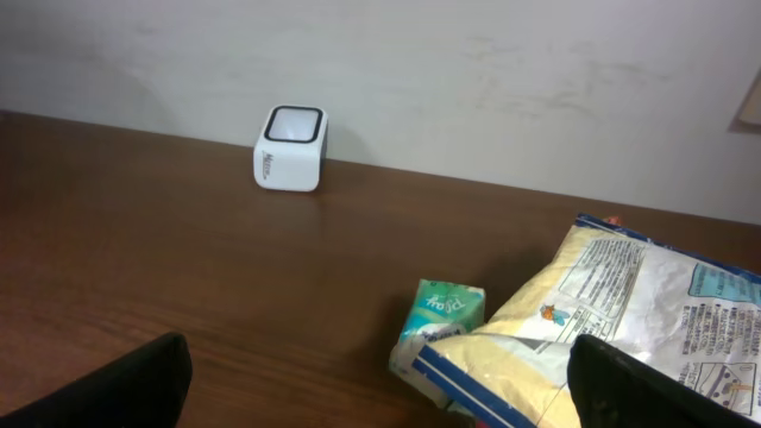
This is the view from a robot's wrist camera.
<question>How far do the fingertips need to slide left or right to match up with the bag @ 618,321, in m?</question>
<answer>Roughly 0.141 metres to the right for the bag @ 618,321.</answer>
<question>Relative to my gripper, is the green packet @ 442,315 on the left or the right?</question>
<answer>Hmm, right.</answer>
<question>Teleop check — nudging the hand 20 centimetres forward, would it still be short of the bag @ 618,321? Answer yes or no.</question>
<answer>no</answer>
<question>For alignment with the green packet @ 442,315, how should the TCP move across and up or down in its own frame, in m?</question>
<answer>The in-plane displacement from the gripper axis to the green packet @ 442,315 amounts to 0.045 metres to the right and 0.106 metres down.</answer>
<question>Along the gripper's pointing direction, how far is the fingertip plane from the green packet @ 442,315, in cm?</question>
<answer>Still 14.3 centimetres.</answer>
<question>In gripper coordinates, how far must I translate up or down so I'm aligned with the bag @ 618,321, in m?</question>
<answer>The gripper's vertical error to the bag @ 618,321, expressed in its own frame, is 0.080 metres down.</answer>
